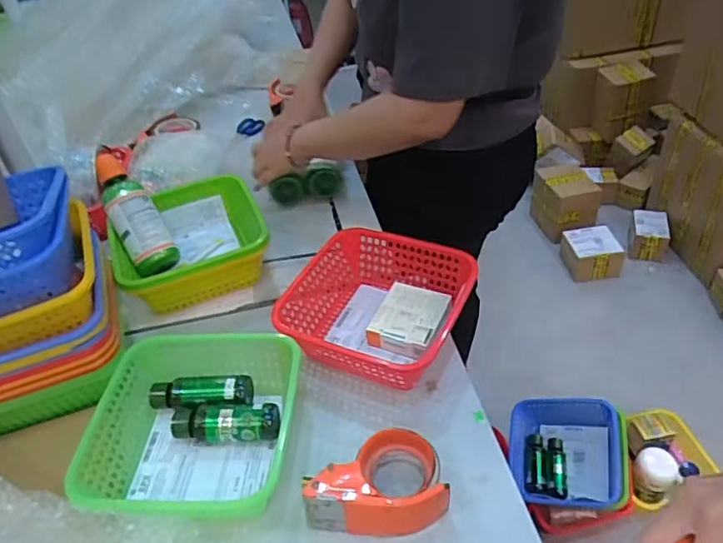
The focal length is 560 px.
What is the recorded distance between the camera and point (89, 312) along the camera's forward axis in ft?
2.112

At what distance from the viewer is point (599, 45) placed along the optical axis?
239.9cm

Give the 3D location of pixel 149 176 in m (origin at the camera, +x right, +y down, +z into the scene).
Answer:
(-0.382, -0.172, 1.018)

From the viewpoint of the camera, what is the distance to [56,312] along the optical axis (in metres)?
0.626

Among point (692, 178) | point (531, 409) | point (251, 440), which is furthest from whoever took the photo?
point (692, 178)

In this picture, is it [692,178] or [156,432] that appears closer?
[156,432]

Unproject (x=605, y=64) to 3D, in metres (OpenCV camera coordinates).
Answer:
(1.042, -0.885, 2.415)

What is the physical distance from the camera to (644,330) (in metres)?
1.828

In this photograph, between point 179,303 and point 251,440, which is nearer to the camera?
point 251,440

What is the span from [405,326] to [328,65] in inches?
21.93

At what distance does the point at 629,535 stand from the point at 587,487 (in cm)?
15.9

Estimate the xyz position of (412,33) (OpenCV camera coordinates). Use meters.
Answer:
(0.084, -0.390, 0.927)

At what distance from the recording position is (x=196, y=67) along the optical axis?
1.306m

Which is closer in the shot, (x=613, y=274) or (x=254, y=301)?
(x=254, y=301)

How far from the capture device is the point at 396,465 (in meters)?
0.640

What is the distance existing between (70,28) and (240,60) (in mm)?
394

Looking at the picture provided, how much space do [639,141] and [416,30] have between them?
6.012 feet

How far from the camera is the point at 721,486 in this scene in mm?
341

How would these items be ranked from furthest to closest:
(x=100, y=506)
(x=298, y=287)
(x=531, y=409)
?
(x=531, y=409) > (x=298, y=287) > (x=100, y=506)

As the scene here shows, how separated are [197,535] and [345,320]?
1.119ft

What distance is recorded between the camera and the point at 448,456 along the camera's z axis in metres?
0.644

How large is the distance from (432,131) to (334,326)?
306mm

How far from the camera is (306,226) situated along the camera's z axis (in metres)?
1.022
